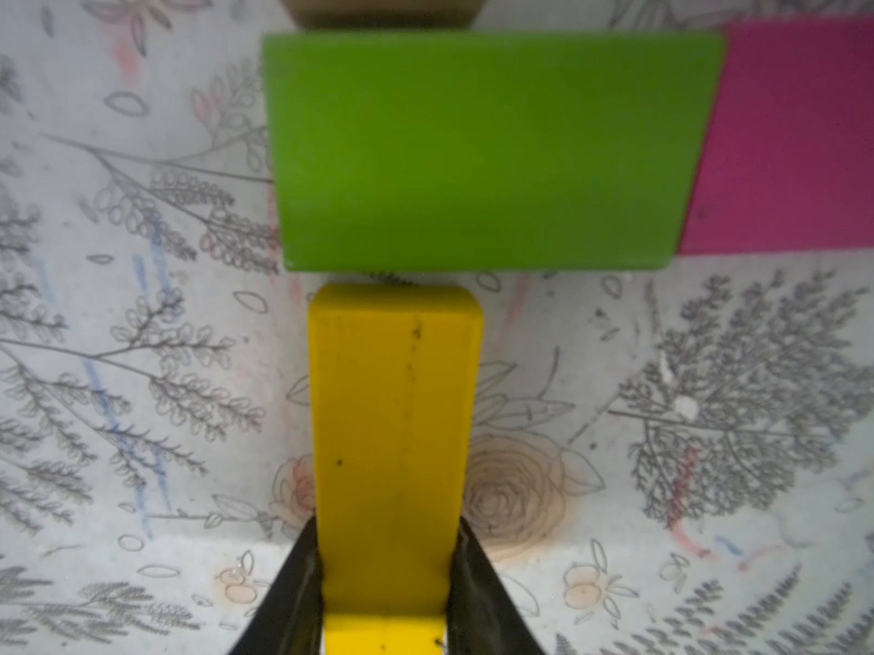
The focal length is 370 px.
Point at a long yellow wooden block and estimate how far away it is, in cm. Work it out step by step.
Location: (394, 430)
Edge pixels: (315, 469), (465, 469)
Apparent size = 465 - 315 = 150 px
True size: about 2.9 cm
Distance from the camera = focal length * true size / apparent size = 370 * 2.9 / 150 = 7.2 cm
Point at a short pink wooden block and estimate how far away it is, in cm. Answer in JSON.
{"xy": [802, 135], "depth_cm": 5.2}
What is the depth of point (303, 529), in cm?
8.8
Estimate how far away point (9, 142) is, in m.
0.065
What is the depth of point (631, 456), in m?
0.088
